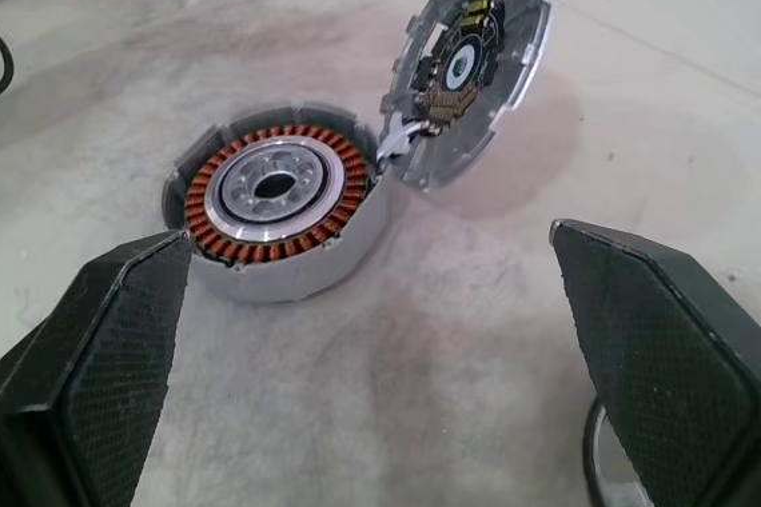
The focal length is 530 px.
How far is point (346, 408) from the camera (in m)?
0.184
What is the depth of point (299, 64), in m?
0.326
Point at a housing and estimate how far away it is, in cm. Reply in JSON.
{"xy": [521, 28], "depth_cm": 15.8}
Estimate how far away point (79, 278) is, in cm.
7.5
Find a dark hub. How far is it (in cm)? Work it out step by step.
Pixel: (271, 190)
Edge pixels: (255, 195), (292, 177)
Apparent size = √((292 − 255)² + (195 − 177)²) = 41 px
Actual size ≈ 1.8 cm
Distance from the camera = focal length × actual size / apparent size = 530 × 1.8 / 41 = 23.3 cm
